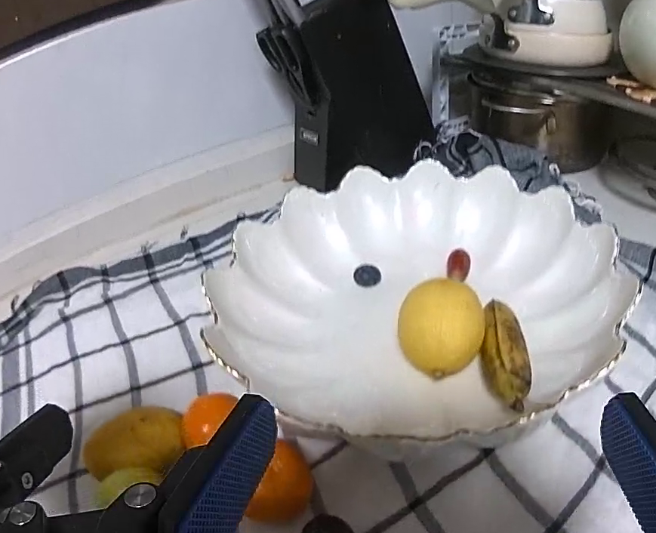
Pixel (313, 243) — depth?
393 millimetres
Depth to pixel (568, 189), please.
461 millimetres
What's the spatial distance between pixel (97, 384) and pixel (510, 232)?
366 millimetres
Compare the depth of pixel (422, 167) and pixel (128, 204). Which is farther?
Pixel (128, 204)
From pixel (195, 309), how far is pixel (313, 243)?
119 millimetres
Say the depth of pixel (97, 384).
340 millimetres
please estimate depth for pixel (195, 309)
399 millimetres
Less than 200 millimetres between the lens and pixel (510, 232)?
Nope
